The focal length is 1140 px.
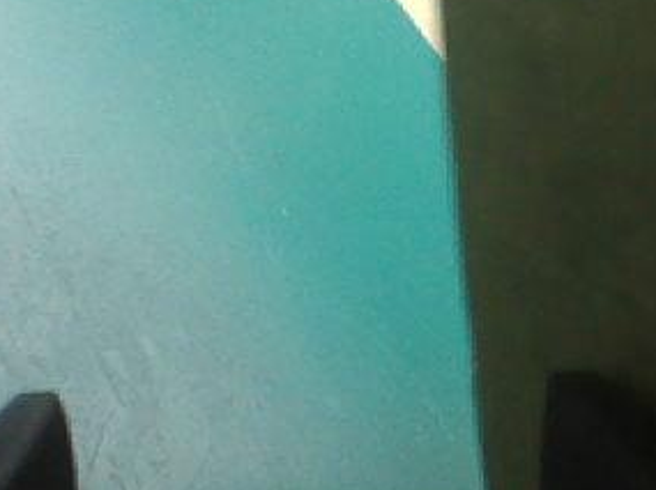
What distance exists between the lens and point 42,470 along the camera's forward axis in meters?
0.106

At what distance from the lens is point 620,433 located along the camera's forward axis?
0.102 meters

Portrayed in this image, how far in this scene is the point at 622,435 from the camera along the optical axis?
0.101m

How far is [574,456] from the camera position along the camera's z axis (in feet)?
0.356

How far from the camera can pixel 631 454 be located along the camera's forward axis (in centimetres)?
9.7
